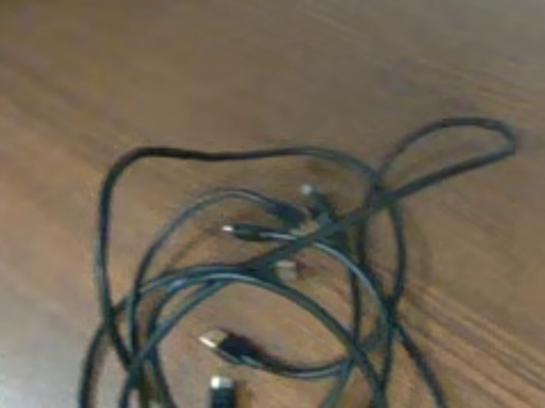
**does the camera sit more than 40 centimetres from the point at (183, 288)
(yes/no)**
Yes.

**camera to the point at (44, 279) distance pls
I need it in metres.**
About 0.542 metres.

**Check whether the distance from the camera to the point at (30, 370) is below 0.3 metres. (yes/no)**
No.

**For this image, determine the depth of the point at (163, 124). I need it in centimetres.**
About 57.9 centimetres.

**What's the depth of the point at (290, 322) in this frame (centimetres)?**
About 46.3 centimetres.

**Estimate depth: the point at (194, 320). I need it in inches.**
About 19.1 inches.

